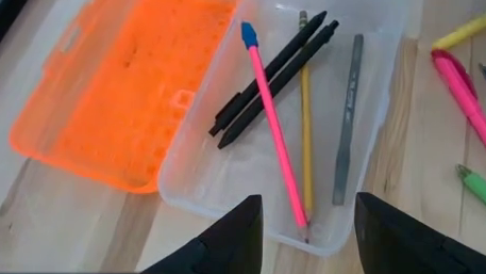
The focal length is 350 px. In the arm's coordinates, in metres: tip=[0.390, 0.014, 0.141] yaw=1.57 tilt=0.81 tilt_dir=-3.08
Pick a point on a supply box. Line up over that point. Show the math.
Supply box: pixel (364, 19)
Where the gripper would land: (310, 270)
Offset right in the picture ≈ 0.055 m
Offset up in the picture ≈ 0.205 m
Picture right, in the arm's axes = (cos(yaw), sin(yaw)) = (cos(1.57), sin(1.57)) = (0.001, 1.000)
Picture up, in the arm's axes = (-sin(yaw), cos(yaw)) = (-1.000, 0.001)
Move = offset right · picture right + offset up · picture up = 0.055 · (0.001, 1.000) + 0.205 · (-1.000, 0.001) = (-0.205, 0.055) m
New position = tip + move = (0.390, 0.014) + (-0.205, 0.055) = (0.185, 0.069) m
Distance to move = √((-0.205)² + 0.055²) = 0.212 m
Lined up before the move (within 0.02 m)? 0.212 ≥ 0.02, so no
